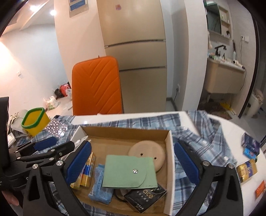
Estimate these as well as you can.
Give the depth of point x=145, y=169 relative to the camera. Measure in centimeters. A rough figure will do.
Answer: 17 cm
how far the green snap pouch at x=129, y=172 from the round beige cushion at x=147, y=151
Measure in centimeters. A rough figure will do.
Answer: 7 cm
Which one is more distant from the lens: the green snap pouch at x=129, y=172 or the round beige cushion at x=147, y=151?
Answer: the round beige cushion
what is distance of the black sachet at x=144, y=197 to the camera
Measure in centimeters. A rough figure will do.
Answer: 13 cm
